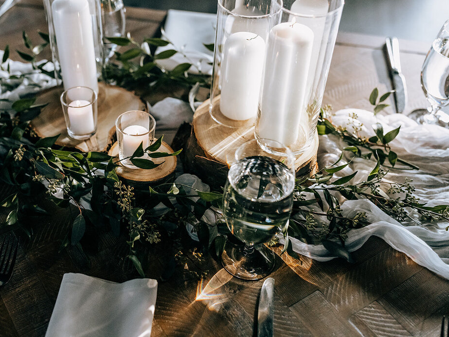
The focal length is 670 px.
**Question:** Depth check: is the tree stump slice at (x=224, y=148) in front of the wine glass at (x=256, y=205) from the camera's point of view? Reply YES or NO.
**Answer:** NO

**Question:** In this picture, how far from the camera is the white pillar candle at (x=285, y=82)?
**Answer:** 93.7 cm

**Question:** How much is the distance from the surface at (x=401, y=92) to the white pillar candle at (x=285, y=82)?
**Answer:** 40.1 cm

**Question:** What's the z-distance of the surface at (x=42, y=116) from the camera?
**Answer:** 113.9 cm

